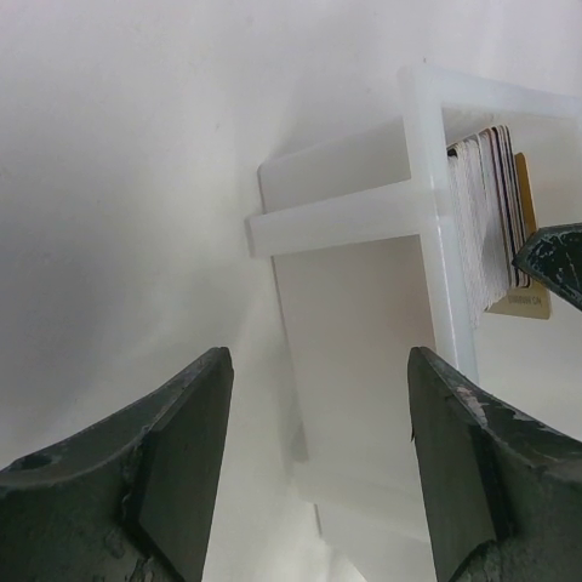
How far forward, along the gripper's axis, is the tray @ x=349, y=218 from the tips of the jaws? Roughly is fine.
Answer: 3 cm
